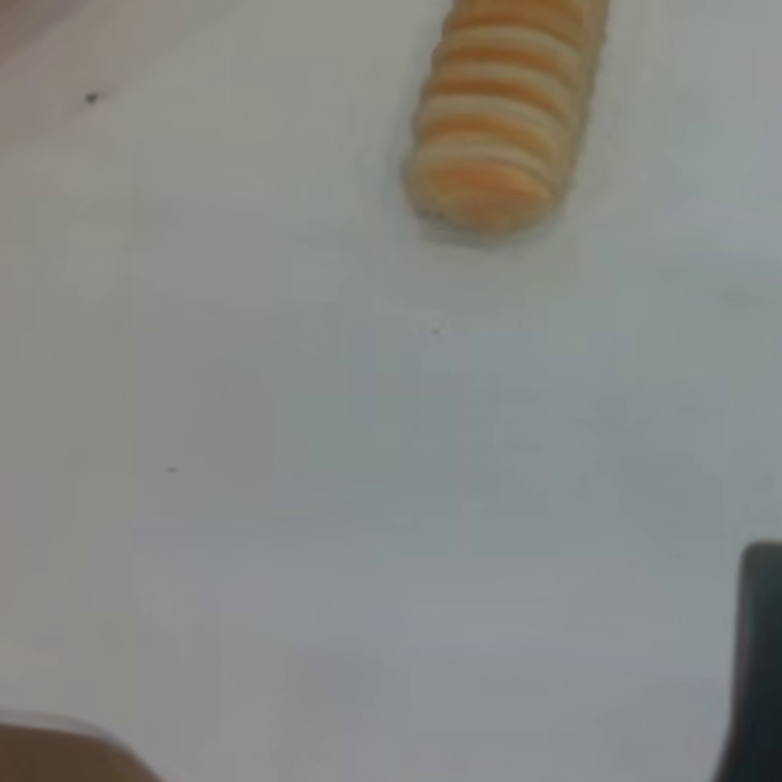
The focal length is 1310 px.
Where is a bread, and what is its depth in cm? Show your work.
Pixel: (507, 94)
Edges: (434, 59), (587, 97)
Apparent span = √((587 − 434)² + (97 − 59)²) = 158 px
Actual span ≈ 6.2 cm
Depth = focal length × actual span / apparent span = 1310 × 6.2 / 158 = 51.4 cm
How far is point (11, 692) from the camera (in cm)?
41.1
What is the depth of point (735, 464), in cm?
45.7
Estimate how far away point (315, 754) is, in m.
0.40
